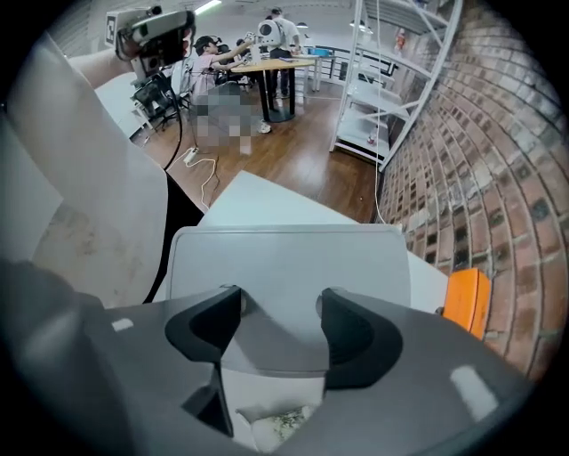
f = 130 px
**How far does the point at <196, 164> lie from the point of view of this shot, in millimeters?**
1388mm

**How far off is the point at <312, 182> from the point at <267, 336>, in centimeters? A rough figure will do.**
124cm

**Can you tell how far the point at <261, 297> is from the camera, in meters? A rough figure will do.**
0.10m

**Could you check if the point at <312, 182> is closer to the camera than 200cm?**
yes

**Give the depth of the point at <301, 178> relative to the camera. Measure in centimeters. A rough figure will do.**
121cm

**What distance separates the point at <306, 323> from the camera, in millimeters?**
91mm

